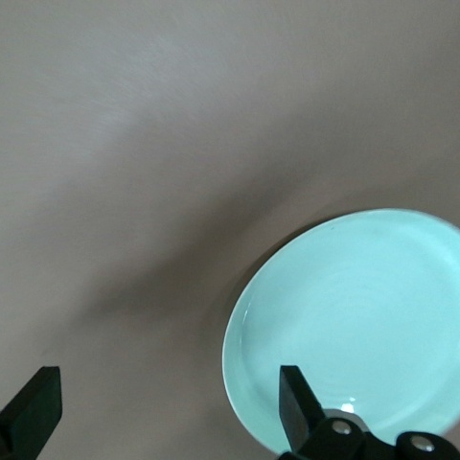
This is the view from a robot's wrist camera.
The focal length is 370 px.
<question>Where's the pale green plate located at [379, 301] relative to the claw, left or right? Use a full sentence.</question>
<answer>Horizontally, the pale green plate located at [379, 301] is offset from the gripper to the right.</answer>
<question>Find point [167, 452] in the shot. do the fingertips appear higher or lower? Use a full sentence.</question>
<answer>The fingertips are higher in the shot.</answer>
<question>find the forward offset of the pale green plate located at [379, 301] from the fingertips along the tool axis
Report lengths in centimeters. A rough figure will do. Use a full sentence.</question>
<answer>The approach depth from the fingertips to the pale green plate located at [379, 301] is about 9 cm.</answer>
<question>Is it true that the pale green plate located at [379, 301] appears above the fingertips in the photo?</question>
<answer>Yes.</answer>
